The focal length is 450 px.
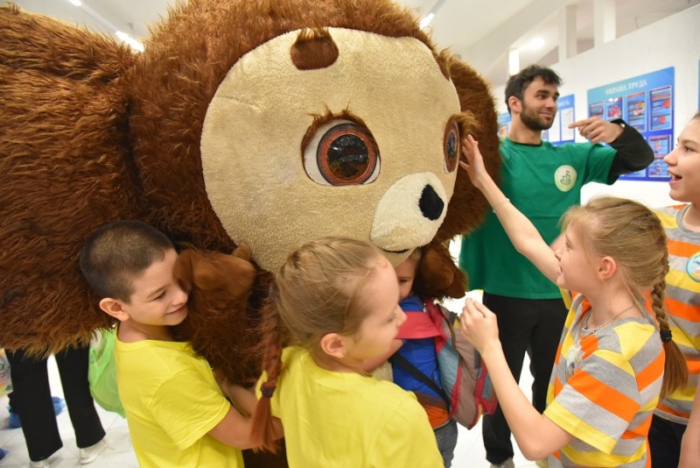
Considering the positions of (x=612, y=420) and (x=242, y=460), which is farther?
(x=242, y=460)

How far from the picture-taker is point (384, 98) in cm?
89

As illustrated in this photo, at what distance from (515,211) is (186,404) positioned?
1017 millimetres

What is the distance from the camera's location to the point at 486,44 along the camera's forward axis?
6.93 metres

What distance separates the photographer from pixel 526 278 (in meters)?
1.67

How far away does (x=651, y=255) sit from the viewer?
0.88 metres

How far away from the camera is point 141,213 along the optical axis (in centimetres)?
97

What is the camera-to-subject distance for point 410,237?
91 centimetres

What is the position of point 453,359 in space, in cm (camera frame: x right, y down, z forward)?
(22, 27, 96)

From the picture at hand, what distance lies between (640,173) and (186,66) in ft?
11.0

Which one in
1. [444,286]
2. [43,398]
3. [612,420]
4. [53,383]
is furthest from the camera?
[53,383]

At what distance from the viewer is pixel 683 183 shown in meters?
1.11

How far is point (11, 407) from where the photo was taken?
2.37m

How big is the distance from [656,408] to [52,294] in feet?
4.79

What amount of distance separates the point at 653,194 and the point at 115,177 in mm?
3410

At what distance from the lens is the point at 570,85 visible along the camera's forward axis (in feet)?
13.3

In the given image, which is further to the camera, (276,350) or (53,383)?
(53,383)

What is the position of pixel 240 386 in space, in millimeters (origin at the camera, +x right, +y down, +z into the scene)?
(-253, 349, 1039)

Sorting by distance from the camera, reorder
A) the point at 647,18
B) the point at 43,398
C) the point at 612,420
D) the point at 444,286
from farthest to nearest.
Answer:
1. the point at 647,18
2. the point at 43,398
3. the point at 444,286
4. the point at 612,420

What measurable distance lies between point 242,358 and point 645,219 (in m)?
0.89

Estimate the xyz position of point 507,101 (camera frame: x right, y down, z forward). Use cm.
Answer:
(68, -57, 195)

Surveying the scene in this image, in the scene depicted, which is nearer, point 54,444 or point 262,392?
point 262,392

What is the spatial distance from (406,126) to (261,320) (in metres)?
0.51
